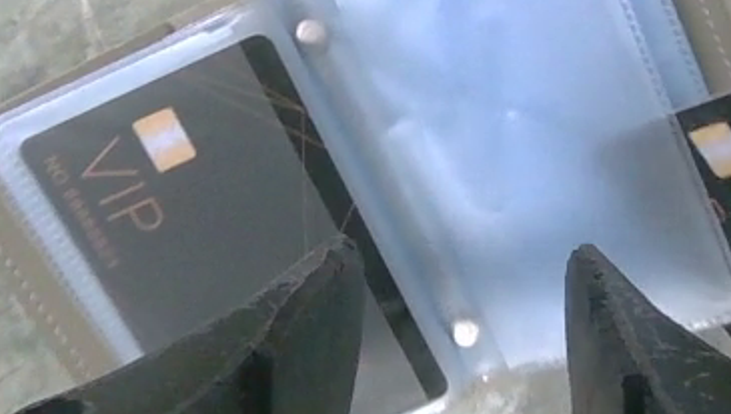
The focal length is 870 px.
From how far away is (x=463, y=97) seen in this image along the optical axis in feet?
0.56

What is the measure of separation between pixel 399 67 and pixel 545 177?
0.04 metres

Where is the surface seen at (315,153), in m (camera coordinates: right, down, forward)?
(-0.009, -0.011, 0.174)

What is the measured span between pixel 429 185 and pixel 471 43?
31 mm

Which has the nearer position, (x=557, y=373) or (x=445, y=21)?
(x=445, y=21)

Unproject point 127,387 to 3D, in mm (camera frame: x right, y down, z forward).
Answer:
(-22, 17, 89)

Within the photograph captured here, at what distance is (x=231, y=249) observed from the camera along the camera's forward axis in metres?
0.18

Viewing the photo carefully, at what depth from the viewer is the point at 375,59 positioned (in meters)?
0.17

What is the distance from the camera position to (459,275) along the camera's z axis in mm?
185

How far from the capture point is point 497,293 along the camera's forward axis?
0.609 feet

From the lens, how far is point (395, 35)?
168mm

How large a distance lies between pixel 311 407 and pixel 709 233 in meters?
0.09

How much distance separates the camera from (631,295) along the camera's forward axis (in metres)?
0.11

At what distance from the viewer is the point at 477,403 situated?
204mm

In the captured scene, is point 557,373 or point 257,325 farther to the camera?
point 557,373

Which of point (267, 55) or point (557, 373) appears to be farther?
point (557, 373)

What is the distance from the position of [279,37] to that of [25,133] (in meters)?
0.05

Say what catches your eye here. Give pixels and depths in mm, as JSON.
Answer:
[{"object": "VIP card", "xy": [183, 197], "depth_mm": 179}]
